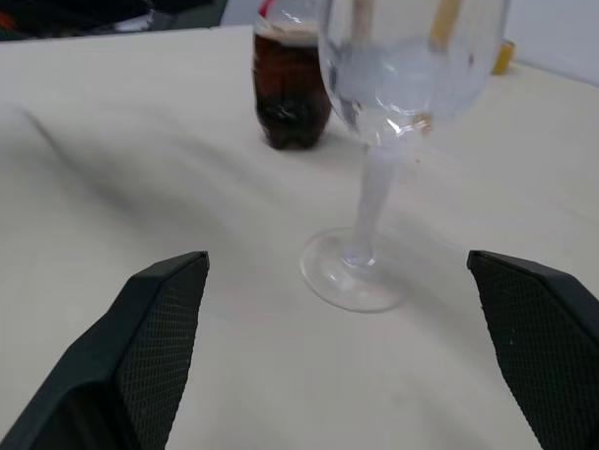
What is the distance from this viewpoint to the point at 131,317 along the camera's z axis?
6.5 cm

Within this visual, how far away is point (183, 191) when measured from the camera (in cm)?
27.6

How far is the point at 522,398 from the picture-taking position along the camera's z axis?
7.8cm

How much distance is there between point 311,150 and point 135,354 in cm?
29.3

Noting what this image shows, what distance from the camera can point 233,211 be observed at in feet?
0.87

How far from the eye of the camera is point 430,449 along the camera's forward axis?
14.9 cm

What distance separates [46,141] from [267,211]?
196 millimetres

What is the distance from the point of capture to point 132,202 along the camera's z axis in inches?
10.26

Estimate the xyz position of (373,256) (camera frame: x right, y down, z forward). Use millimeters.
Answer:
(45, 19, 238)

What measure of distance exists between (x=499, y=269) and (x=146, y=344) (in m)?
0.08

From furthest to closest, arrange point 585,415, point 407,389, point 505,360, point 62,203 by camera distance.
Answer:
point 62,203, point 407,389, point 505,360, point 585,415

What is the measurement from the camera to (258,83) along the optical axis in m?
0.31

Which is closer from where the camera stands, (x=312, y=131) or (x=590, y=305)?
(x=590, y=305)

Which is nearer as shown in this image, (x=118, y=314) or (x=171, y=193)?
(x=118, y=314)

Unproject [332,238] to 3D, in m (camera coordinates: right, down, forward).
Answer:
(0.021, 0.008, 0.249)

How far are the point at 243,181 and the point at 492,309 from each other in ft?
0.74

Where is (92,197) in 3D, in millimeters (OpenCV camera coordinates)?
(-140, -18, 261)

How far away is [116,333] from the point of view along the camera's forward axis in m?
0.06

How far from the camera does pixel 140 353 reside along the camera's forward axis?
62 mm

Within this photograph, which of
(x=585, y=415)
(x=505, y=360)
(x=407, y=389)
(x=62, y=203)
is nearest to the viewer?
(x=585, y=415)

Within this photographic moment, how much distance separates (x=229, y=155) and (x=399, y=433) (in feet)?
0.79

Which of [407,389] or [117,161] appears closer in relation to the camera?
[407,389]

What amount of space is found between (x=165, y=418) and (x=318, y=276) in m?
0.16
